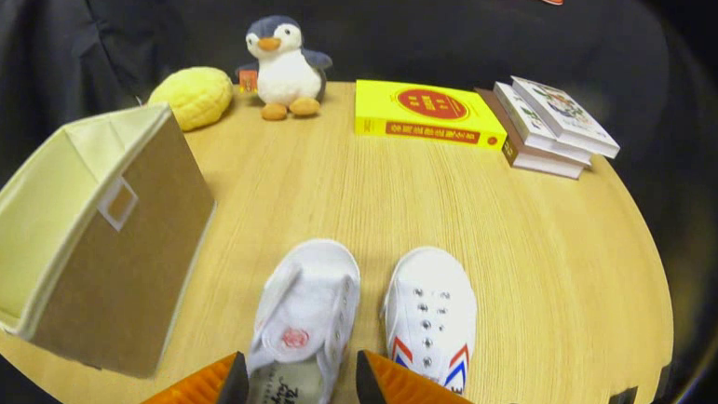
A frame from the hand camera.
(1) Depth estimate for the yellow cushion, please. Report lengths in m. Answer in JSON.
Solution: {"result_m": 0.444}
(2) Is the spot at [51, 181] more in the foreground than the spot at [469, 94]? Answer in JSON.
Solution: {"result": true}
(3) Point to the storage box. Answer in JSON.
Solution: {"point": [88, 245]}
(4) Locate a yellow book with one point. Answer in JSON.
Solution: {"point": [424, 115]}
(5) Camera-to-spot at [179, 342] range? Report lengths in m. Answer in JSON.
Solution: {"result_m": 0.231}
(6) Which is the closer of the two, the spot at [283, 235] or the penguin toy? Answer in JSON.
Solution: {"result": "spot at [283, 235]"}
